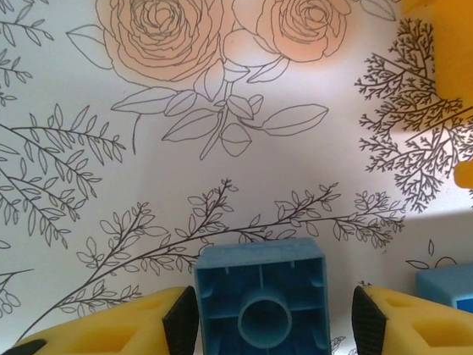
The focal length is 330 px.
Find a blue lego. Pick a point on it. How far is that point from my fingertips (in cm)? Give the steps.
Where the fingertips would meet: at (274, 301), depth: about 9.4 cm
Blue lego: at (262, 294), depth: about 8.3 cm
Forward = object depth - fingertip depth = 8.3 - 9.4 = -1.1 cm
Right of the fingertips: about -0.3 cm
Down from the fingertips: about -0.6 cm
Distance = sqrt(forward^2 + right^2 + down^2) = sqrt((-1.1)^2 + (-0.3)^2 + (-0.6)^2) = 1.3 cm
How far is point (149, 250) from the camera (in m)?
0.10
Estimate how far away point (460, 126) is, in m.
0.10
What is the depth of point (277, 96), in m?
0.10
